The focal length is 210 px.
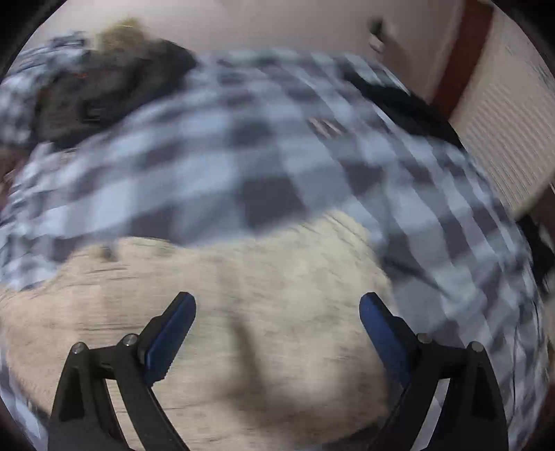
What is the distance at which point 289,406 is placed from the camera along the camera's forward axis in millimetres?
176

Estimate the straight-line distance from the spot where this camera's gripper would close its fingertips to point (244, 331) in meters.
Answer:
0.115

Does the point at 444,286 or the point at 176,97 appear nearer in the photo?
the point at 444,286

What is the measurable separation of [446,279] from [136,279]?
0.452m

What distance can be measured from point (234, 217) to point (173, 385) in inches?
9.21

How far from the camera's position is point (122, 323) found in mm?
195

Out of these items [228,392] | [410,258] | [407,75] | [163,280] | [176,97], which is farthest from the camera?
[407,75]

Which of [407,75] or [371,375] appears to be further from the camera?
[407,75]

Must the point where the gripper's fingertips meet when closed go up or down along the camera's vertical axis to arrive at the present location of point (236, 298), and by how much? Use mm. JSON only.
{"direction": "down", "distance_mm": 33}

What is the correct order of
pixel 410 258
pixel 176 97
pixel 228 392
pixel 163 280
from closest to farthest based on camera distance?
pixel 228 392
pixel 163 280
pixel 410 258
pixel 176 97

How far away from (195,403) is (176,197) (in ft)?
0.947

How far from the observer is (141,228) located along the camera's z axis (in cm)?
27.2

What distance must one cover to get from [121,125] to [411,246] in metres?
0.742

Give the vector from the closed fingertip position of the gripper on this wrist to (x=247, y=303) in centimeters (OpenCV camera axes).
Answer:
(-3.6, 3.8, 10.3)

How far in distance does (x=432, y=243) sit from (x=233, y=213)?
33.7cm

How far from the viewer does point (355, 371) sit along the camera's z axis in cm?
20.0

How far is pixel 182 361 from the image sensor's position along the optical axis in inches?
7.39

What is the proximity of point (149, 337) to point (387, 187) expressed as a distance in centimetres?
41.5

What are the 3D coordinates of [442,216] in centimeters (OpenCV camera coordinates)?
(33.4, -4.2, 34.4)

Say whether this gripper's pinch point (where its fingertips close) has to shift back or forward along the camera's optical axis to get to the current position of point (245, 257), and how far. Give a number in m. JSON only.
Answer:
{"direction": "forward", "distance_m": 0.131}

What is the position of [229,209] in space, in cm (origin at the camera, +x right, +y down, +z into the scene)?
(-7.1, -4.0, 30.2)

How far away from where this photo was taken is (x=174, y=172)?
13.17 inches

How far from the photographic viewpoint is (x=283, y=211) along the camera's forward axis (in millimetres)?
309

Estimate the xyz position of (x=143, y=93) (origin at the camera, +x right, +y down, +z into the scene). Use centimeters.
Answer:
(-40.8, -43.3, 43.9)

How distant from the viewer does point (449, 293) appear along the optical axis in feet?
0.822

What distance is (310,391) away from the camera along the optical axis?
187 millimetres

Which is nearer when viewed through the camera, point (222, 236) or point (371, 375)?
point (371, 375)
